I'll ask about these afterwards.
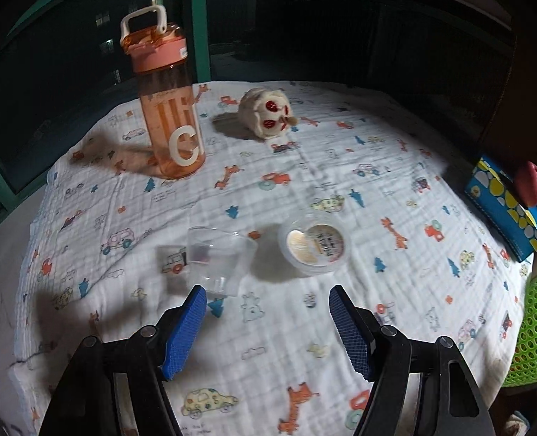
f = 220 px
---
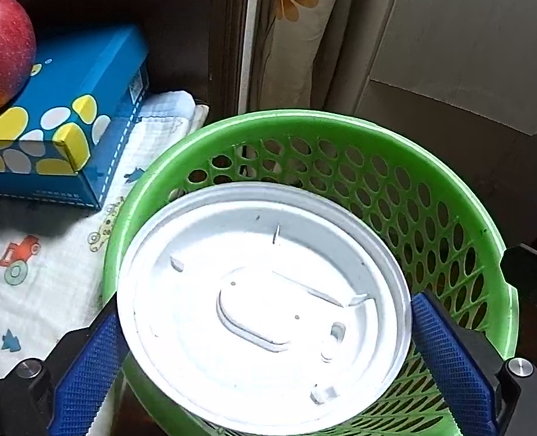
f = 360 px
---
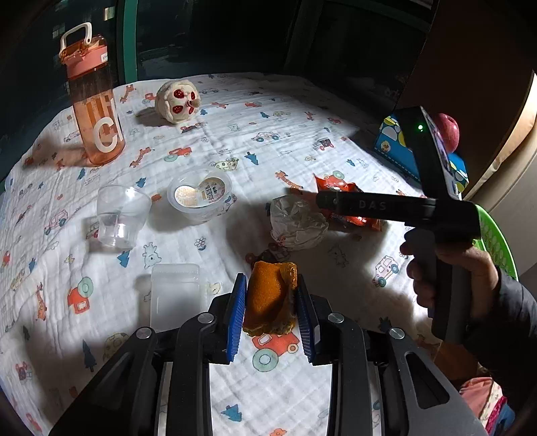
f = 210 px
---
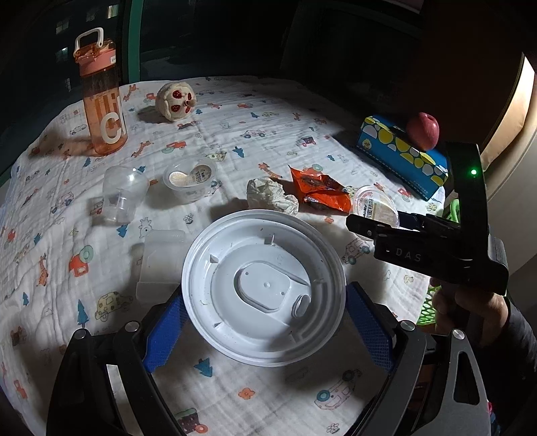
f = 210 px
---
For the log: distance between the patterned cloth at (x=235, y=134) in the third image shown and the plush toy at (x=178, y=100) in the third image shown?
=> 124 mm
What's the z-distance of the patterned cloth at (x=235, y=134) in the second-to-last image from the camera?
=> 327 mm
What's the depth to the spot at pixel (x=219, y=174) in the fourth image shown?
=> 286 mm
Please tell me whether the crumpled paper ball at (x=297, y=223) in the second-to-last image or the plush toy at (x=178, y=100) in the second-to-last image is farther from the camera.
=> The plush toy
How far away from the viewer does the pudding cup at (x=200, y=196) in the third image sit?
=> 211 mm
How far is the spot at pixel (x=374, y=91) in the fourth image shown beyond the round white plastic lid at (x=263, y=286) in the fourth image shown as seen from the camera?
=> 411 mm
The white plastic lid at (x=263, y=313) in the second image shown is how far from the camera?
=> 119 mm
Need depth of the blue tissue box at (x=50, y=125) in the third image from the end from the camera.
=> 198 mm
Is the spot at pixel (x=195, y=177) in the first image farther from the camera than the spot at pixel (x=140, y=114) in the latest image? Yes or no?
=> No
